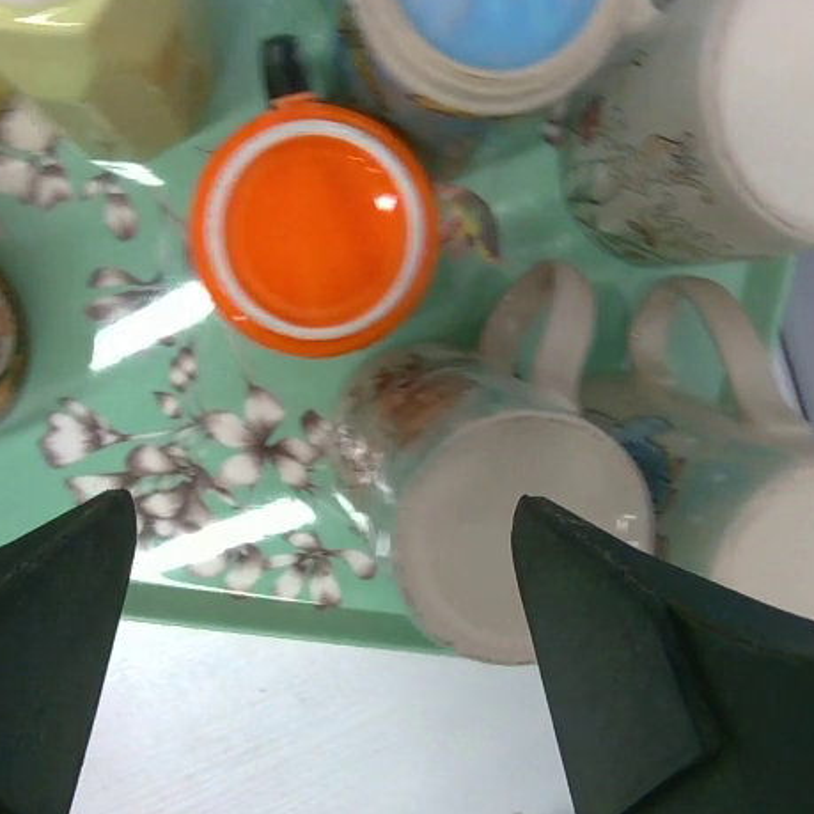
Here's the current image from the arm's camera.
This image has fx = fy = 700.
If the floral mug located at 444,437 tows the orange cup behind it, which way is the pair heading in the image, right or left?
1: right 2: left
1
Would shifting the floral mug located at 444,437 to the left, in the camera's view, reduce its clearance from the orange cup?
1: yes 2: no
1
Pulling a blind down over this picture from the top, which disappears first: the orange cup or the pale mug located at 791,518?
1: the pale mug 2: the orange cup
2
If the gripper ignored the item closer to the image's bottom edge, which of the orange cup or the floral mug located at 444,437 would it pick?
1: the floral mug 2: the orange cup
2
